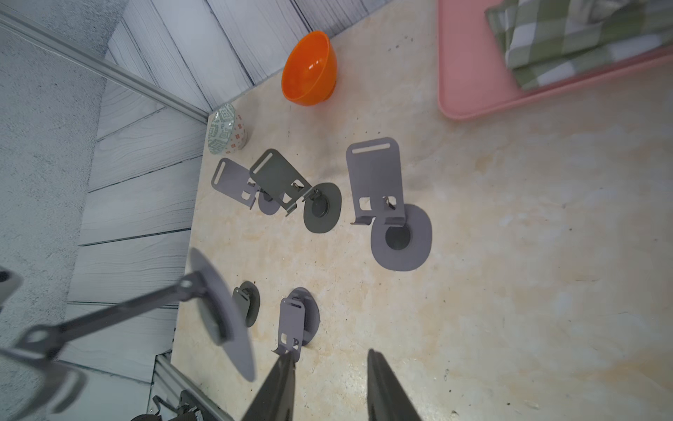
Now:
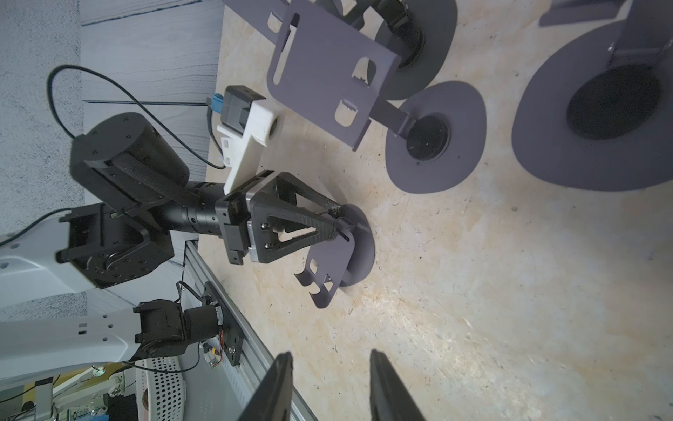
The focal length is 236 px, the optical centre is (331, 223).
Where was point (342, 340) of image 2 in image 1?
[310, 395]
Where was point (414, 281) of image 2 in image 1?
[346, 335]
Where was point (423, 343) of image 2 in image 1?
[357, 375]
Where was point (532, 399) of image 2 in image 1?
[408, 384]
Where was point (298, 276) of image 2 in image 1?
[275, 351]
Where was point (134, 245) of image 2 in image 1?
moved
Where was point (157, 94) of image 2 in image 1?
[142, 230]
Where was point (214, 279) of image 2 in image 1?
[190, 385]
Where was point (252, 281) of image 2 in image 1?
[232, 375]
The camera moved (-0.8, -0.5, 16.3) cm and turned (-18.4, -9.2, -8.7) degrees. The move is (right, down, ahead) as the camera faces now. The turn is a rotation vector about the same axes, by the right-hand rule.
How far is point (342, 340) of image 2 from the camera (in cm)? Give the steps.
Same point in image 1: (310, 395)
Lens distortion: small, but non-square pixels can throw off triangulation
Depth ≈ 26.5 cm
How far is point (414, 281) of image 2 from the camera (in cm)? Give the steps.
Same point in image 1: (346, 335)
Lens distortion: small, but non-square pixels can throw off triangulation
Depth ≈ 20.6 cm
